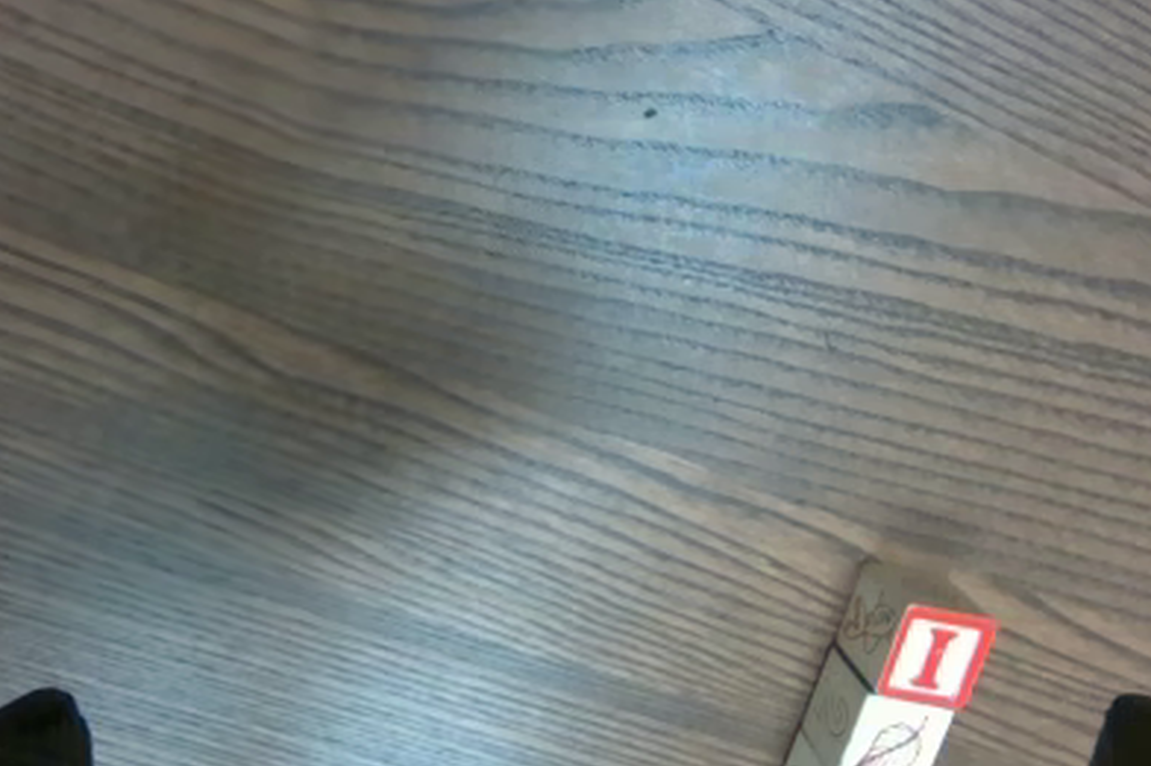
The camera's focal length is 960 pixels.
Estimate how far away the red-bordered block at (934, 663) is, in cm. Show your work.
True span ≈ 2.9 cm
Endpoints: (921, 702), (954, 611)
Span in pixels = sqrt((954 - 921)^2 + (702 - 611)^2) = 97 px
Depth = focal length * true span / span in pixels = 960 * 2.9 / 97 = 28.7 cm
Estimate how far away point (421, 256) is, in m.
0.257
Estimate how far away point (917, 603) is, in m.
0.275
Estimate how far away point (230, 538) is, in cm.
27.1
